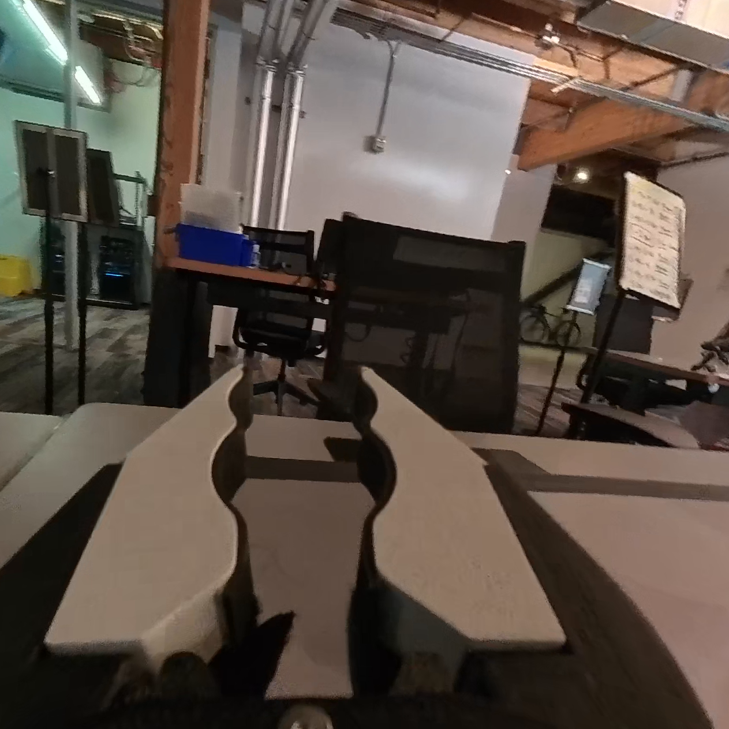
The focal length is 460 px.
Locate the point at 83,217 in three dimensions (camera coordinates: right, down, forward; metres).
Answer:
(-1.097, -0.557, 1.749)

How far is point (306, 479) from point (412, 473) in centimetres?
33.4

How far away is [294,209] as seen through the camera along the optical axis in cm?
444.9

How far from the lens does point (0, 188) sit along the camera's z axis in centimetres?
390.6

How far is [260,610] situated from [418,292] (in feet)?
2.885

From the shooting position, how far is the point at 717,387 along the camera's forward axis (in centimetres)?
239.0

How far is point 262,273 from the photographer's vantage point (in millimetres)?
1547

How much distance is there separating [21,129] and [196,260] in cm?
84.7

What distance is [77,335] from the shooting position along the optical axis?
3646mm

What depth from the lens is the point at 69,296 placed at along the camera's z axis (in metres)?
3.528

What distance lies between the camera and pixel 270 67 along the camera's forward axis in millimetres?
4004

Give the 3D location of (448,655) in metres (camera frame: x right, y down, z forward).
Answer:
(0.011, 0.040, 0.062)

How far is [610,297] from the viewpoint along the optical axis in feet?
11.199

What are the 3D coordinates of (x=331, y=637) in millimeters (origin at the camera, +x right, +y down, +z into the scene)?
(-19, 143, 226)

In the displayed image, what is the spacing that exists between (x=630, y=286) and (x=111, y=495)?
1410 mm

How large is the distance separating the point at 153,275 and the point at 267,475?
2305 millimetres

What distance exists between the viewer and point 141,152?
502.8cm
